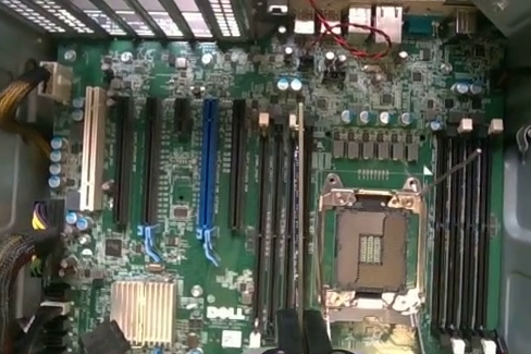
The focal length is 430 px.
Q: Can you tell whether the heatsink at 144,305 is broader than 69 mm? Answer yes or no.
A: No.
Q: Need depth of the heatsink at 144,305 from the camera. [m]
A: 0.299 m.
